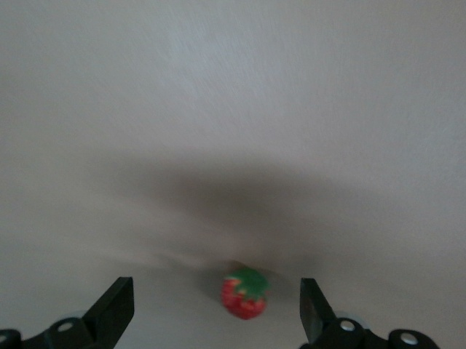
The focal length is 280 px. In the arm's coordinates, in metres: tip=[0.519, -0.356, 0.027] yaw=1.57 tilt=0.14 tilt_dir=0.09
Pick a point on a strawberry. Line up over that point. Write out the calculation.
Strawberry: pixel (245, 287)
Where the gripper would land: (219, 257)
Gap right in the picture: about 0.017 m
Gap up in the picture: about -0.012 m
Picture right, in the arm's axes = (cos(yaw), sin(yaw)) = (cos(1.57), sin(1.57)) = (0.001, 1.000)
Picture up, in the arm's axes = (-sin(yaw), cos(yaw)) = (-1.000, 0.001)
Move = gap right * picture right + gap up * picture up = 0.017 * (0.001, 1.000) + (-0.012) * (-1.000, 0.001) = (0.012, 0.017) m
New position = tip + move = (0.519, -0.356) + (0.012, 0.017) = (0.531, -0.339) m
Length of the move = sqrt(0.012^2 + 0.017^2) = 0.021 m
Already lined up (within 0.02 m)? 0.021 >= 0.02, so no
